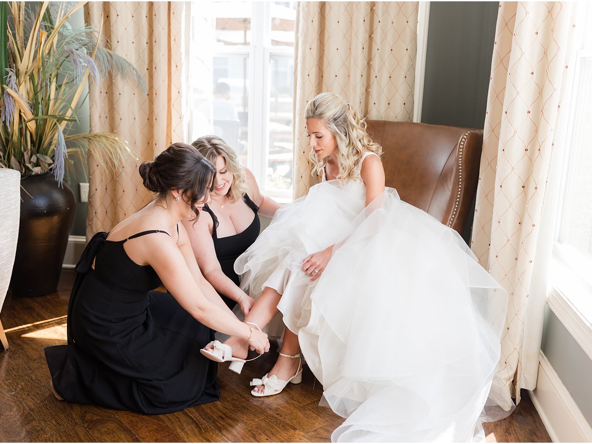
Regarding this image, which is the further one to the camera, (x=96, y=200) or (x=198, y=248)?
(x=96, y=200)

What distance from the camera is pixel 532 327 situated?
82.2 inches

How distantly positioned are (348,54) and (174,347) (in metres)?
1.84

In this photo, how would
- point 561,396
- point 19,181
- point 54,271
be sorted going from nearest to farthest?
1. point 561,396
2. point 19,181
3. point 54,271

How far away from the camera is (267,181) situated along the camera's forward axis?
3644mm

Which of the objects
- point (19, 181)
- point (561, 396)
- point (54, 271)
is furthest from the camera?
point (54, 271)

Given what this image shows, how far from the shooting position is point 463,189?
251cm

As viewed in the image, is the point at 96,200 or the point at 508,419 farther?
the point at 96,200

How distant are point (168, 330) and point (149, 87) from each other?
1.77 m

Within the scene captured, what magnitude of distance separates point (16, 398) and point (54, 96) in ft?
6.03

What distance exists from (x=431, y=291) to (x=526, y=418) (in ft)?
2.00

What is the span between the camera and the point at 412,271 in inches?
77.5

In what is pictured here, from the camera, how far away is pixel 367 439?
1742 mm

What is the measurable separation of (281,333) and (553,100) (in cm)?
143

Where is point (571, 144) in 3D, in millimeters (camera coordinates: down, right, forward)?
(-306, 1081, 2160)

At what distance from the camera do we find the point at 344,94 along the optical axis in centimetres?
304

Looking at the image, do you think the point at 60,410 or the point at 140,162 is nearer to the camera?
the point at 60,410

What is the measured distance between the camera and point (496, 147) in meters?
2.24

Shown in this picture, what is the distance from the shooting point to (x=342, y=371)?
6.23ft

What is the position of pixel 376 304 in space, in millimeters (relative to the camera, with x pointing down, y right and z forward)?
(286, 278, 1900)

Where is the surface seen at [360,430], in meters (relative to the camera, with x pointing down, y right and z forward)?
(0.69, 0.21, 1.82)

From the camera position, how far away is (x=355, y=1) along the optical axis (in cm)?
293

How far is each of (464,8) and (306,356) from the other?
6.83 feet
